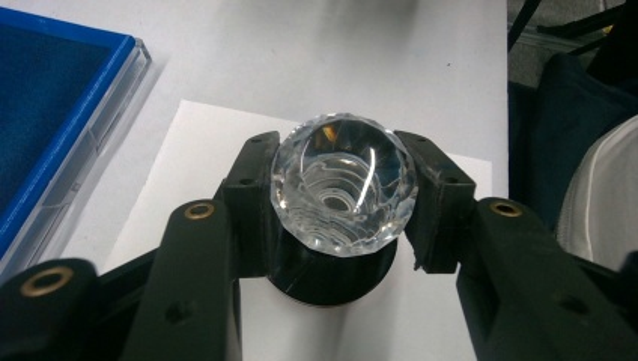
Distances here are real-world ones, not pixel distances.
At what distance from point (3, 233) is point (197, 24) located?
129 mm

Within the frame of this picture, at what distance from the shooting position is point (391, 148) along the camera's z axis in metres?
0.084

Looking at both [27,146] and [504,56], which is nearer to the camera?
[27,146]

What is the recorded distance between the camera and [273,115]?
15.7cm

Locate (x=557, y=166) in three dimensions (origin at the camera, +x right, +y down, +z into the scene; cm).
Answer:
(15.6, -1.0, 21.3)

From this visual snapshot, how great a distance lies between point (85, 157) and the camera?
0.136m

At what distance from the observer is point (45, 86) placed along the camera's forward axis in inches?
5.45

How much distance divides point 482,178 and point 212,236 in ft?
0.423

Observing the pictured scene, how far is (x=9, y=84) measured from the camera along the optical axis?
0.138 m

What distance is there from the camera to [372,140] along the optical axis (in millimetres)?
85

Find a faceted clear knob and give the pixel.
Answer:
(342, 187)

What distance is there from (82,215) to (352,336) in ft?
0.388

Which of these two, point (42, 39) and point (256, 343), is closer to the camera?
point (256, 343)

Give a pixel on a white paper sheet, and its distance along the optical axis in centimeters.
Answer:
[188,151], 14.7 centimeters

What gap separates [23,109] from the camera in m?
0.134

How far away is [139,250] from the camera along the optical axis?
0.128m

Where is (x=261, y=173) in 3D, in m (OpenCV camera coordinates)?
(-0.014, -0.002, 0.080)

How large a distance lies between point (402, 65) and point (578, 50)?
1295 millimetres

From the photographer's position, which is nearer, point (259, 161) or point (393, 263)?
point (259, 161)
